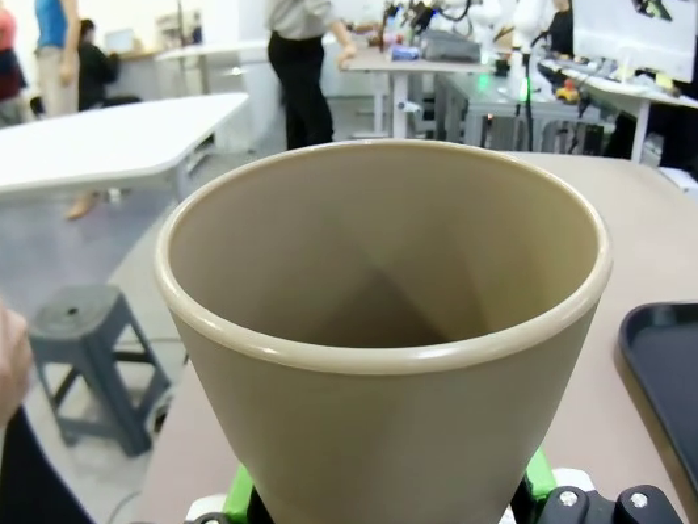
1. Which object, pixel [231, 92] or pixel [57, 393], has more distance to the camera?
Between pixel [231, 92] and pixel [57, 393], the one lying at greater depth is pixel [231, 92].
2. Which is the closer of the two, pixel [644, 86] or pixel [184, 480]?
Of pixel [644, 86] and pixel [184, 480], the one in front from the camera's view is pixel [184, 480].
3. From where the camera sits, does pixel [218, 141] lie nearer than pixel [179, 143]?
no
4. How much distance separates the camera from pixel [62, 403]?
The range from the camera to pixel [62, 403] is 4.1 ft.
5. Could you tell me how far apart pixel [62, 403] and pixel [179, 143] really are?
The distance of pixel [62, 403] from pixel [179, 143] is about 3.2 ft.
